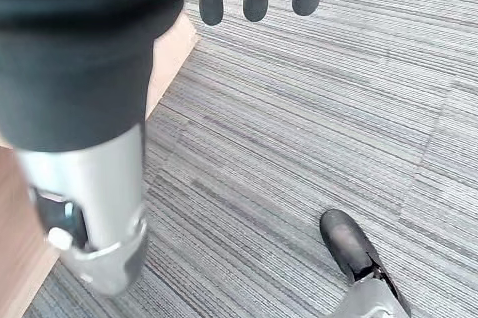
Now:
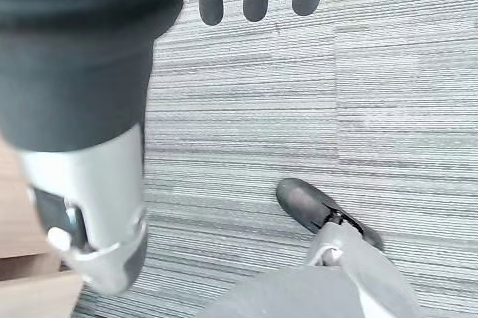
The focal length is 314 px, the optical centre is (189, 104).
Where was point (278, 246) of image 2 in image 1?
[302, 267]
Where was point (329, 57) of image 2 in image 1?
[434, 110]
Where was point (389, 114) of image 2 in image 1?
[474, 197]
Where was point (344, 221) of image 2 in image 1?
[383, 280]
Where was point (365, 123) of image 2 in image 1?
[444, 194]
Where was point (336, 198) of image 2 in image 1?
[380, 252]
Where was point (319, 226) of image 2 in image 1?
[355, 273]
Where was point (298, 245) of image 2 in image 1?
[323, 276]
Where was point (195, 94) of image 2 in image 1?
[272, 87]
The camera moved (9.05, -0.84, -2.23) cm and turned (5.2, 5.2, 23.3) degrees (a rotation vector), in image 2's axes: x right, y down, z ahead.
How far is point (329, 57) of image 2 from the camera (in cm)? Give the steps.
Same point in image 1: (434, 110)
Lens distortion: small
Corrected for the turn = (434, 110) rotated by (-5.2, -5.2, -23.3) degrees = (380, 51)
Disparity in x = 380 - 329 = 51 px
Pixels from centre = 380 - 189 = 191 px
Depth = (focal length · move right - pixels from centre · move ahead) / disparity = (314 · 9.05 - 191 · (-2.23)) / 51 = (2841.7 - (-425.93)) / 51 = 3267.63 / 51 = 64.1 cm
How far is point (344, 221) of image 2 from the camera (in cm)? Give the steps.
Same point in image 1: (383, 280)
Lens distortion: small
Corrected for the turn = (383, 280) rotated by (-5.2, -5.2, -23.3) degrees = (411, 220)
Disparity in x = 411 - 344 = 67 px
Pixels from centre = 411 - 189 = 222 px
Depth = (focal length · move right - pixels from centre · move ahead) / disparity = (314 · 9.05 - 222 · (-2.23)) / 67 = (2841.7 - (-495.06)) / 67 = 3336.76 / 67 = 49.8 cm
